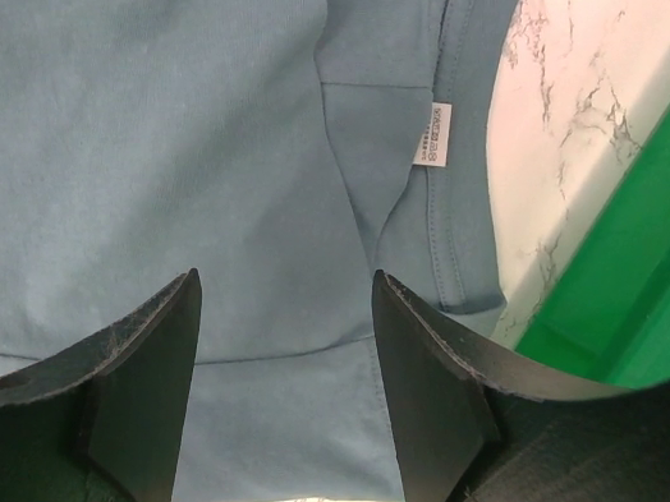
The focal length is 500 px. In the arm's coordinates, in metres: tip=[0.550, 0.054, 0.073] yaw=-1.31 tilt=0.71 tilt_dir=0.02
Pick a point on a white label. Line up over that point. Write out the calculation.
White label: at (431, 153)
Where the gripper would land: (259, 243)
Error right in the picture ≈ 0.071 m
Error up in the picture ≈ 0.035 m
Picture right, in the arm's axes = (cos(yaw), sin(yaw)) = (cos(-1.31), sin(-1.31)) = (0.258, -0.966)
Picture up, in the arm's axes = (-sin(yaw), cos(yaw)) = (0.966, 0.258)
Move = error right × picture right + error up × picture up = 0.071 × (0.258, -0.966) + 0.035 × (0.966, 0.258) = (0.052, -0.060) m
Target = tip + move = (0.550, 0.054) + (0.052, -0.060) = (0.602, -0.006) m
Length of the move = √(0.052² + (-0.060)²) = 0.079 m
Already lined up (within 0.02 m)? 0.079 ≥ 0.02, so no
